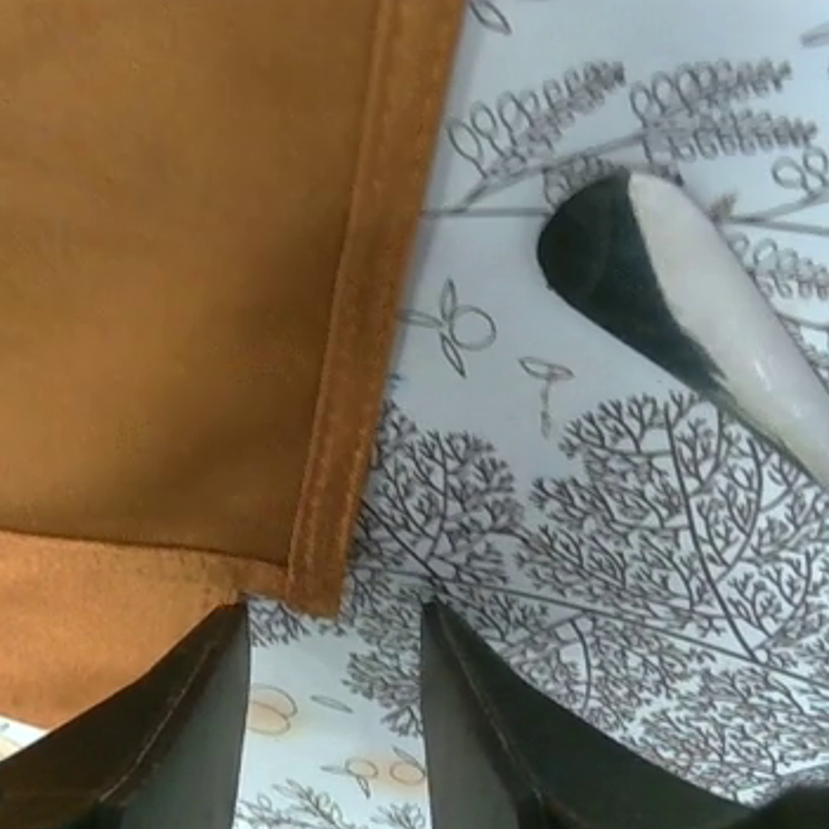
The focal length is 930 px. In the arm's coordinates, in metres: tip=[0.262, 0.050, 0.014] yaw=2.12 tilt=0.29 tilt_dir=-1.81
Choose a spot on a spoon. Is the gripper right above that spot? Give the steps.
Spoon: pixel (636, 258)
Going straight down, the gripper lands at: (336, 612)
Gap right in the picture ≈ 0.036 m
Gap up in the picture ≈ 0.065 m
Picture right, in the arm's axes = (cos(yaw), sin(yaw)) = (cos(2.12), sin(2.12)) = (-0.522, 0.853)
Picture up, in the arm's axes = (-sin(yaw), cos(yaw)) = (-0.853, -0.522)
Move = gap right · picture right + gap up · picture up = 0.036 · (-0.522, 0.853) + 0.065 · (-0.853, -0.522) = (-0.074, -0.003) m
Target = tip + move = (0.262, 0.050) + (-0.074, -0.003) = (0.188, 0.047) m
Length of the move = √((-0.074)² + (-0.003)²) = 0.074 m
Lined up (within 0.02 m)? 0.074 ≥ 0.02, so no
